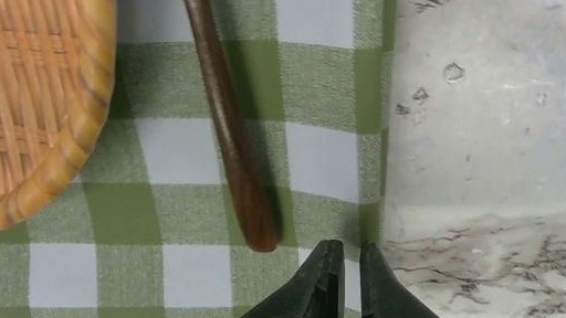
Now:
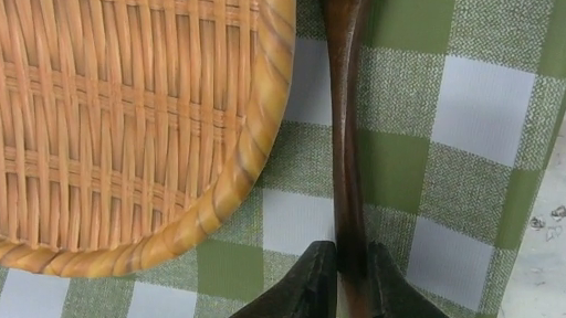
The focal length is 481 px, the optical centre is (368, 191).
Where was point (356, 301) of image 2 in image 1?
[246, 216]
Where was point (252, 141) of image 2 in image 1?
[92, 61]
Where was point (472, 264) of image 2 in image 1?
[343, 157]
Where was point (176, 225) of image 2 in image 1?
[44, 165]
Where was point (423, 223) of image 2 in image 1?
[292, 128]
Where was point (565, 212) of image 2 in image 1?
[425, 94]
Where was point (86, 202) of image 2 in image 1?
out of view
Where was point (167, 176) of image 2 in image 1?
[24, 115]
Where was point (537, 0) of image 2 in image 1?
out of view
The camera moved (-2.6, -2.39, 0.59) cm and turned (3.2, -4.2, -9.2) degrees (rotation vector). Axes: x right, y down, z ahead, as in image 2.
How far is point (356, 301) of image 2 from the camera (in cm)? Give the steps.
In image 1: (246, 216)
Lens distortion: small
Corrected for the turn = (246, 216) rotated by (-3.2, 4.2, 9.2) degrees = (278, 226)
Parallax in x = 278 - 356 = -78 px
Pixels from centre = 278 - 368 = -90 px
Depth = (focal length × move right - pixels from centre × move ahead) / parallax = (481 × (-2.6) - (-90) × 0.59) / (-78) = (-1250.6 - (-53.1)) / (-78) = -1197.5 / (-78) = 15.4 cm
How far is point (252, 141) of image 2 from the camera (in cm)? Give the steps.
In image 1: (92, 61)
Lens distortion: small
Corrected for the turn = (92, 61) rotated by (-3.2, 4.2, 9.2) degrees = (161, 56)
Parallax in x = 161 - 252 = -91 px
Pixels from centre = 161 - 368 = -207 px
Depth = (focal length × move right - pixels from centre × move ahead) / parallax = (481 × (-2.6) - (-207) × 0.59) / (-91) = (-1250.6 - (-122.13)) / (-91) = -1128.47 / (-91) = 12.4 cm
